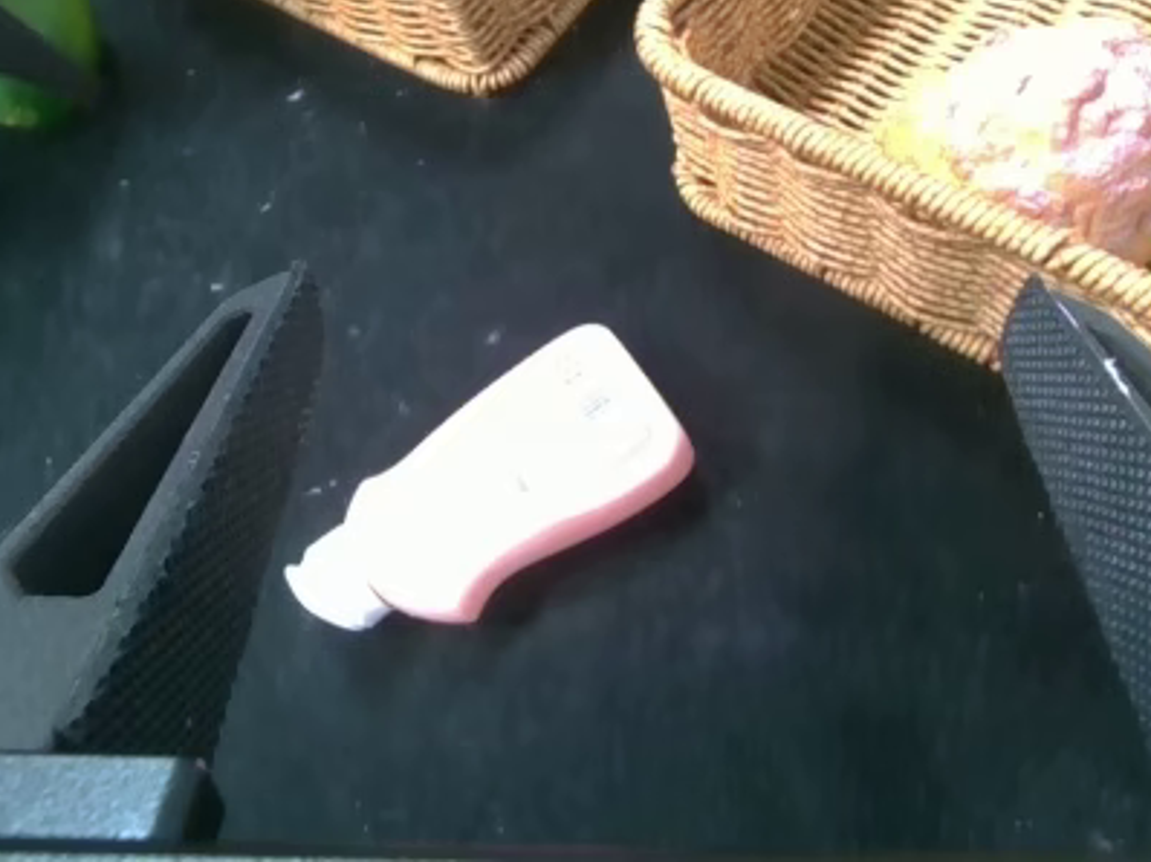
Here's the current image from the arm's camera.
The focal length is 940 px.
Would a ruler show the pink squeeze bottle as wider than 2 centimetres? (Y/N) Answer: Y
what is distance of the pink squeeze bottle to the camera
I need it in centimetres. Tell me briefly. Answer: The camera is 25.4 centimetres from the pink squeeze bottle.
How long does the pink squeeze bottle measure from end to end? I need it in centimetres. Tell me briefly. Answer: Best guess, 11.1 centimetres.
